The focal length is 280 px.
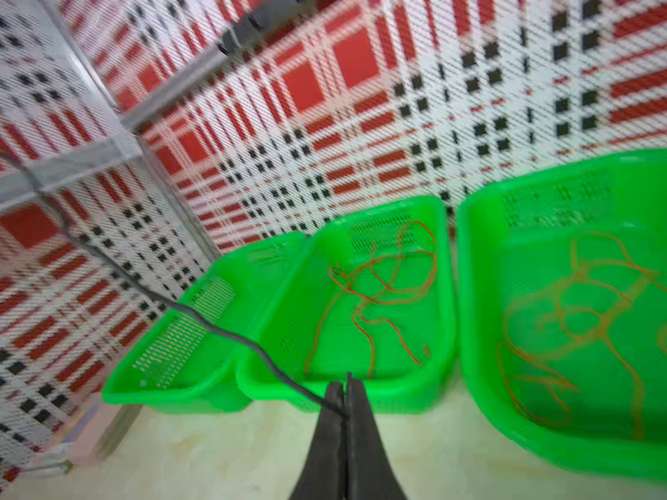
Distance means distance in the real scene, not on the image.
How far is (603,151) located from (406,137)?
0.296m

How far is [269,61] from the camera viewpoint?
0.524m

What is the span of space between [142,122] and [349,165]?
54.6 centimetres

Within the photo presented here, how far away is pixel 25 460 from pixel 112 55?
81.3cm

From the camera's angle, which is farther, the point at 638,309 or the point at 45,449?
the point at 45,449

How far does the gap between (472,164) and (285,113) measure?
37.7 centimetres

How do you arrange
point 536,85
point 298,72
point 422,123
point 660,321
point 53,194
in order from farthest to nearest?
point 53,194, point 298,72, point 422,123, point 536,85, point 660,321

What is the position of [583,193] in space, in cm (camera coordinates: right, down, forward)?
(35.9, -7.5, 38.5)

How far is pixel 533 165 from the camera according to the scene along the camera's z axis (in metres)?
0.451

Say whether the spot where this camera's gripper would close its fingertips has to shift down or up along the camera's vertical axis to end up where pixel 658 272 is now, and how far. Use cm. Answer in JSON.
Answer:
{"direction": "up", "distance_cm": 2.5}

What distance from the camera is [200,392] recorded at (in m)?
0.349

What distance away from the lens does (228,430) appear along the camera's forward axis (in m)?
0.403

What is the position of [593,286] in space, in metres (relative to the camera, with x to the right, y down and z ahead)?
(0.312, 0.041, 0.323)

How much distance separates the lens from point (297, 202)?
0.706 metres

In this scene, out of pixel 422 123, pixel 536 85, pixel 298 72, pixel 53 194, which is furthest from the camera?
pixel 53 194

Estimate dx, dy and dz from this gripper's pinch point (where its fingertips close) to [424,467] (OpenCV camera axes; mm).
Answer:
(84, 145, 172)

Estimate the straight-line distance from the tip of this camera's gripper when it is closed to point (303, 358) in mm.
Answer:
353

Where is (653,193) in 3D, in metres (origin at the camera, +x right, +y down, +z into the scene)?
(0.407, -0.067, 0.337)

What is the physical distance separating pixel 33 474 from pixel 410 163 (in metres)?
0.824

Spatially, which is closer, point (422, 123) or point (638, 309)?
point (638, 309)

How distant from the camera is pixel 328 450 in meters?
0.066

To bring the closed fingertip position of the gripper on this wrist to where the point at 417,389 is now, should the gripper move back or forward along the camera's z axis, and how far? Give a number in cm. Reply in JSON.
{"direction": "forward", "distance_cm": 13.6}

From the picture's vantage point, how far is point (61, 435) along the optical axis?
0.540 metres

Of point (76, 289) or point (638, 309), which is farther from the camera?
point (76, 289)

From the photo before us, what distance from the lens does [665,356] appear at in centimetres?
24.2

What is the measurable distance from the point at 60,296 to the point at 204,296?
12.29 inches

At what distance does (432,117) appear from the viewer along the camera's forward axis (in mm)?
472
